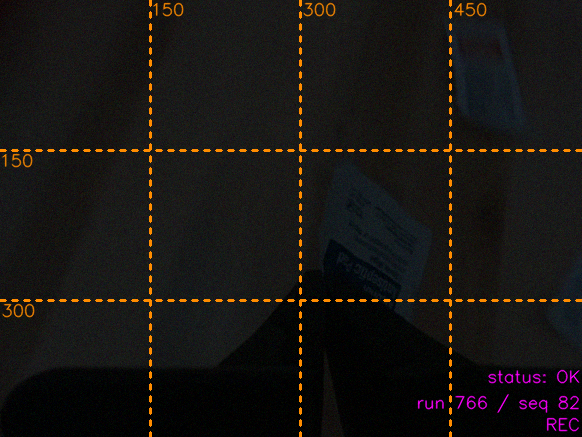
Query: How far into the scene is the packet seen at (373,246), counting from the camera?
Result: 4.7 inches
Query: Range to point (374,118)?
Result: 7.3 inches
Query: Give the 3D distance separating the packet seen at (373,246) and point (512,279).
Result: 3.1 inches
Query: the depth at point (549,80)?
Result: 7.4 inches
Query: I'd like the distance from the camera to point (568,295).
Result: 6.2 inches
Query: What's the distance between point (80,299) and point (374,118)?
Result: 6.0 inches
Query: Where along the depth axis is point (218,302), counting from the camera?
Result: 6.3 inches
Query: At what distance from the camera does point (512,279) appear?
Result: 6.3 inches
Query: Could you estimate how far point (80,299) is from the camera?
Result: 6.4 inches
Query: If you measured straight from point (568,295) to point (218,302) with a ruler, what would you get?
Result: 5.6 inches
